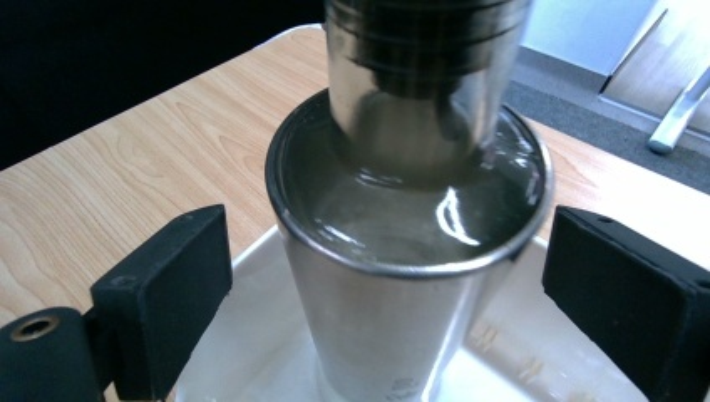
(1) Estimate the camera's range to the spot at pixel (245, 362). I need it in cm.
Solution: approx. 17.5 cm
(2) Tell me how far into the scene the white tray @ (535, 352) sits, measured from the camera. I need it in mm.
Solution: approx. 179 mm
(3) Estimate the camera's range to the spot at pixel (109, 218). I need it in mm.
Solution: approx. 268 mm
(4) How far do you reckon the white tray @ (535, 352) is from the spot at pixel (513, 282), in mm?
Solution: approx. 46 mm
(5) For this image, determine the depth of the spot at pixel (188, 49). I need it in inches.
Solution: approx. 37.4 in
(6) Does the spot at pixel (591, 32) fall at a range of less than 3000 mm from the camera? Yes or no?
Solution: yes
